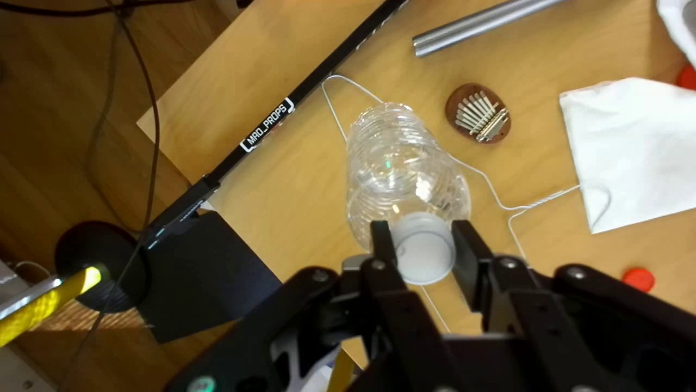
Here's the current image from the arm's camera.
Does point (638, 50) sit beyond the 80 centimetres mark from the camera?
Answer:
No.
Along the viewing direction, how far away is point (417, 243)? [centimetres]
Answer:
15.8 centimetres.
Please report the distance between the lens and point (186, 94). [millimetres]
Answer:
457 millimetres.
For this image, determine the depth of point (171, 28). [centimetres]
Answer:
121.3 centimetres.
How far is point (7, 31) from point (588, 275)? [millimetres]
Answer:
1740 millimetres.
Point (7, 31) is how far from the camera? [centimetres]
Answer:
128.1 centimetres.
